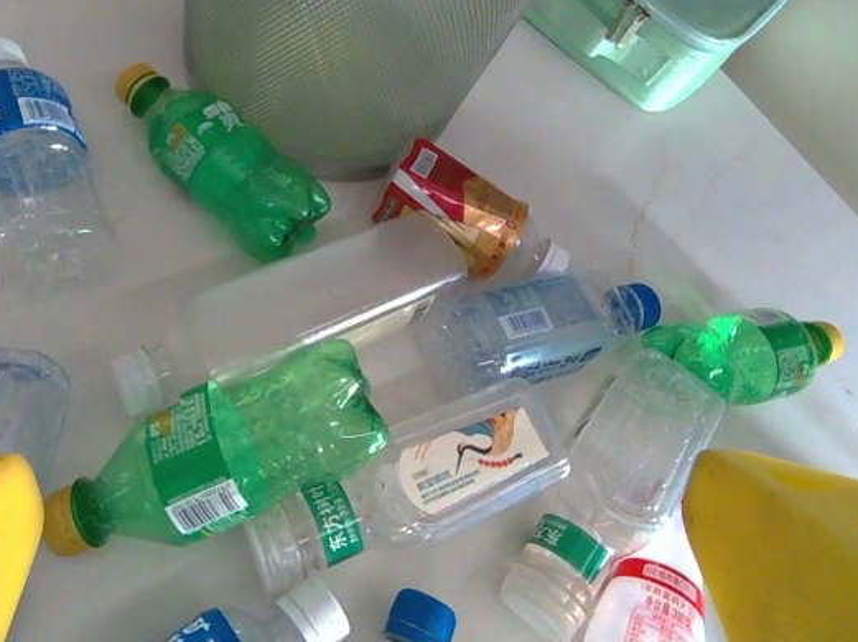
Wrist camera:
(1) Please indicate whether the gripper jaws are to the right or left of the small green bottle at x=756, y=354 in the image.
Solution: Left.
(2) Which side should the gripper move toward to increase its distance from the blue-labelled bottle at x=534, y=330?
Solution: Left.
